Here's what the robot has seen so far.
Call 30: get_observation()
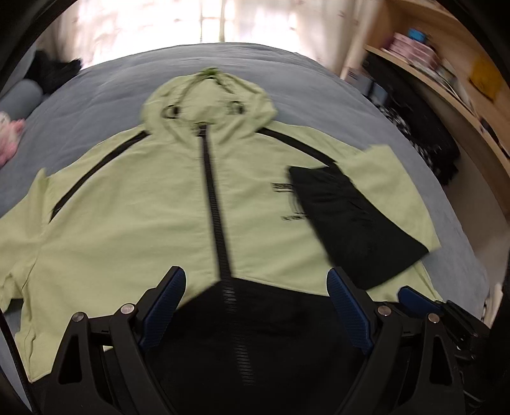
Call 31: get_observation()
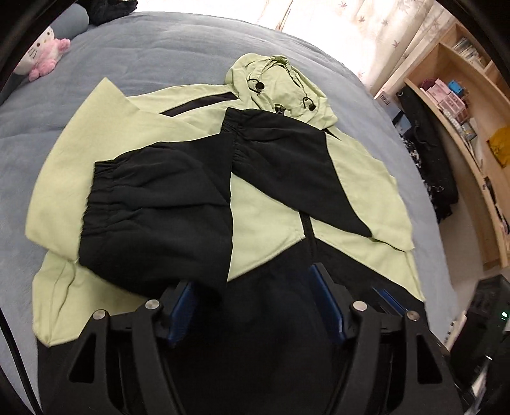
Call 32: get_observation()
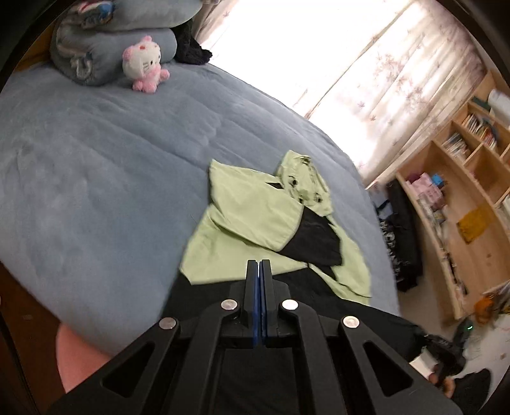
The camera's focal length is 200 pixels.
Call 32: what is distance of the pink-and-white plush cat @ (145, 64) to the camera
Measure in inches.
16.2 inches
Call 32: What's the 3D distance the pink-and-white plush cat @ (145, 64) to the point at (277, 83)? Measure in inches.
40.0 inches
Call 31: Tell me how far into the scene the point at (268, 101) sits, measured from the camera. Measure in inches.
12.1 inches
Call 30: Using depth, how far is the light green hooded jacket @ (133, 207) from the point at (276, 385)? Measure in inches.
8.6 inches
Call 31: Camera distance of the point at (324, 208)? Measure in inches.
9.6 inches
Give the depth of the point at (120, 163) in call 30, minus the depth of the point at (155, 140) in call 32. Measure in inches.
-7.7 inches
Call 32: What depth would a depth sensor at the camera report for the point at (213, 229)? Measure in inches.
13.8 inches
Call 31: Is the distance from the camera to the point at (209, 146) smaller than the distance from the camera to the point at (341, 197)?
yes
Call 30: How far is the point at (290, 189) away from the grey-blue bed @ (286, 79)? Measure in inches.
18.2 inches
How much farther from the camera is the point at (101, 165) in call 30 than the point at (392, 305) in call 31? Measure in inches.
3.5 inches
